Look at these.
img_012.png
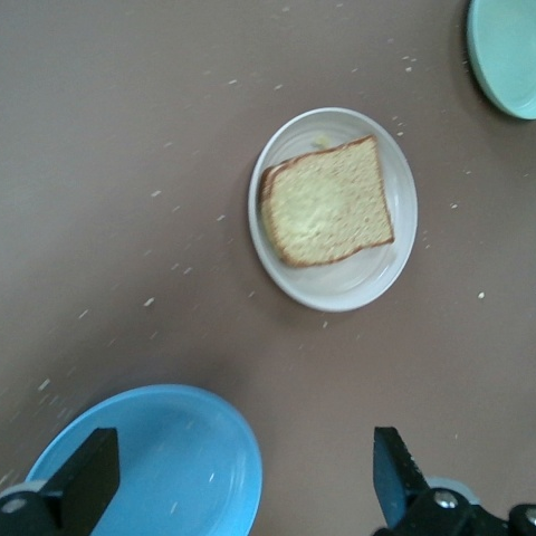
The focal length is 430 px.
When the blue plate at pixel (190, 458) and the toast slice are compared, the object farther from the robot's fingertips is the toast slice.
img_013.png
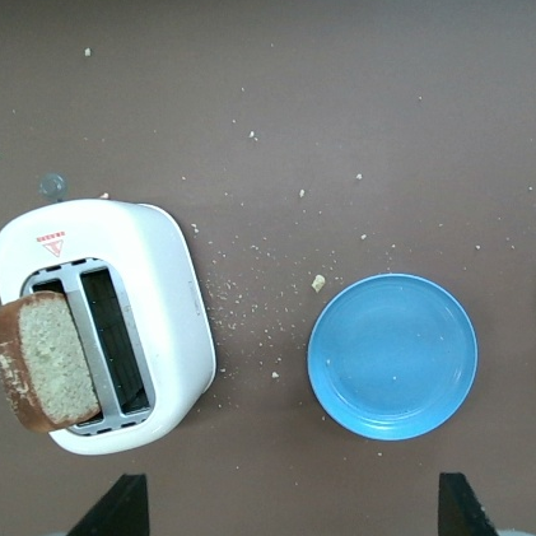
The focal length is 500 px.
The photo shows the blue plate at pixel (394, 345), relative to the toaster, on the right.
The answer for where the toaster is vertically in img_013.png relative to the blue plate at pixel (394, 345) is up.
